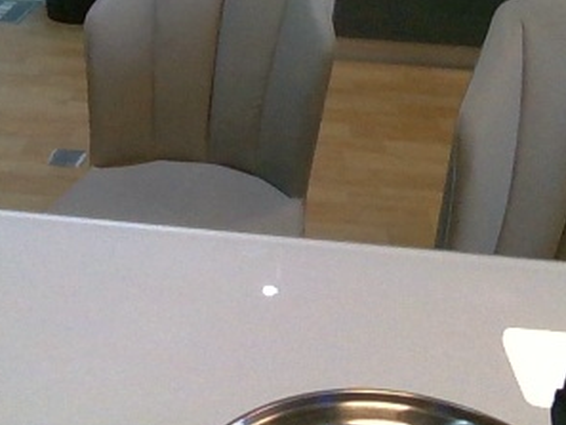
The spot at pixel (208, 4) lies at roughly 141 cm from the camera.
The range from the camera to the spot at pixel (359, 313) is 72 cm.
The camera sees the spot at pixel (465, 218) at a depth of 120 cm.
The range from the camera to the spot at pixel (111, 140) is 152 cm.
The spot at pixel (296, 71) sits 139 cm from the camera.
